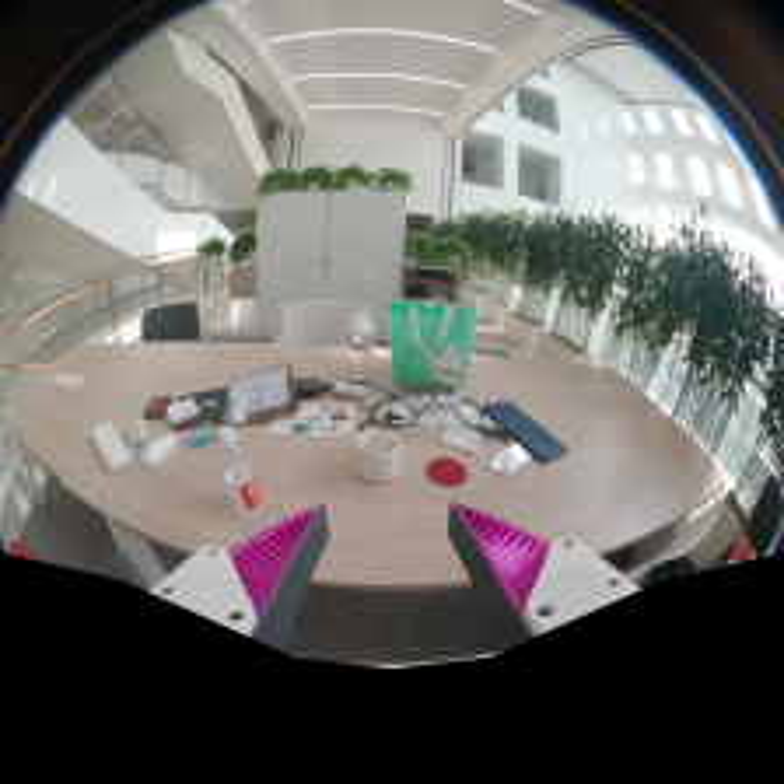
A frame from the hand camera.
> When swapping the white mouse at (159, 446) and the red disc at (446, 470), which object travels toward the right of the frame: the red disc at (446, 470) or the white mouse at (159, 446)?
The white mouse.
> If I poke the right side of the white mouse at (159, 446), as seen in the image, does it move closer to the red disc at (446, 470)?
No.
